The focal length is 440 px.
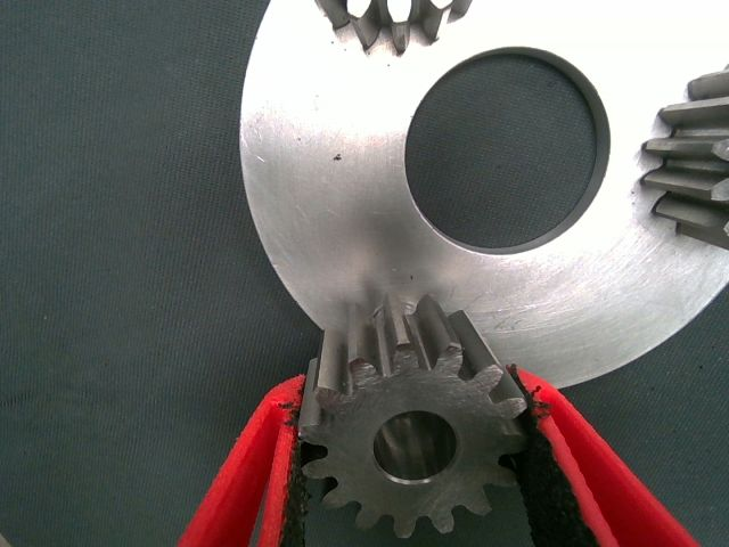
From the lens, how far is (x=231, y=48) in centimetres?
11.1

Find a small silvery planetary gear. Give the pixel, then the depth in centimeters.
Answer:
(410, 456), 8.3 centimeters

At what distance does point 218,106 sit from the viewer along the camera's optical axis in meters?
0.116

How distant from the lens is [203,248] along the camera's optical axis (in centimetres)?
12.9

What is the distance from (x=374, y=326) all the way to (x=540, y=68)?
0.076 meters

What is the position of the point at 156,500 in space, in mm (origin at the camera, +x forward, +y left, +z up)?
(160, 78, -81)

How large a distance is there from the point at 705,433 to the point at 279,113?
15.6 centimetres

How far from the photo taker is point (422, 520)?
0.489 ft

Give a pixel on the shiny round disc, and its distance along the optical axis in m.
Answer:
[330, 227], 0.117 m

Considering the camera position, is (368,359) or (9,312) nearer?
(368,359)

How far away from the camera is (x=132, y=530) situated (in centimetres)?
16.6

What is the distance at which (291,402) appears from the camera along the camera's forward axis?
8.1 cm

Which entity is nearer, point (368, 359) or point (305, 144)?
point (368, 359)

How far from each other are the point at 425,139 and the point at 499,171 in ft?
0.070

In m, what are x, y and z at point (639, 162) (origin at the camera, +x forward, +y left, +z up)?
(0.107, -0.067, 0.029)

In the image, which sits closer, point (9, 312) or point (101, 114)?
point (101, 114)

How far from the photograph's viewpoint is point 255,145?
112mm

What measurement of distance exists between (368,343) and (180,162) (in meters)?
0.079

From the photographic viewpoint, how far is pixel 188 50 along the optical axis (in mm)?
113
